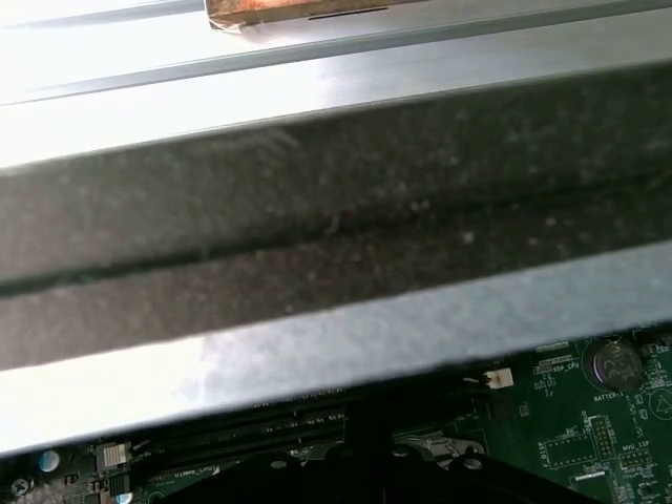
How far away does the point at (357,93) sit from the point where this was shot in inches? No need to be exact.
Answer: 9 in or so.
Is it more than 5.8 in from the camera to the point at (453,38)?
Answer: yes
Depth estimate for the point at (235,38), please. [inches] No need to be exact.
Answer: Its depth is about 9 in.
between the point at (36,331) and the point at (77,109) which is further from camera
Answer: The point at (77,109) is the more distant one.
